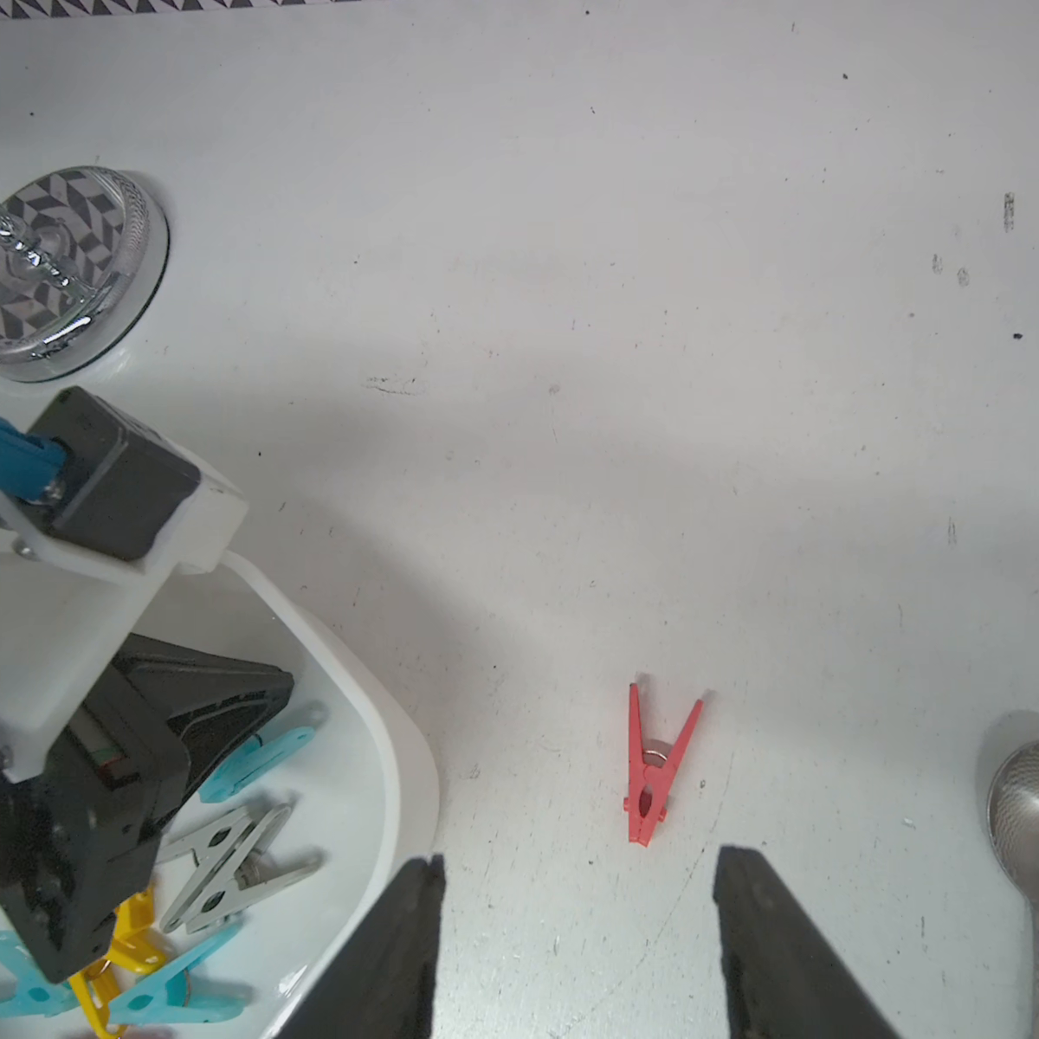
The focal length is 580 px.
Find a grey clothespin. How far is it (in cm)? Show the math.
Location: (225, 885)
Endpoints: (206, 825), (245, 907)
Apparent size = √((245 − 206)² + (907 − 825)²) = 91 px
Real size ≈ 3.7 cm
Depth = focal length × real size / apparent size = 580 × 3.7 / 91 = 23.6 cm
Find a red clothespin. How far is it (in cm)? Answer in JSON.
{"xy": [647, 777], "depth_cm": 22.5}
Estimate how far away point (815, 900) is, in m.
0.21
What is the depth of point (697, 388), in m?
0.28
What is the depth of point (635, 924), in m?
0.22
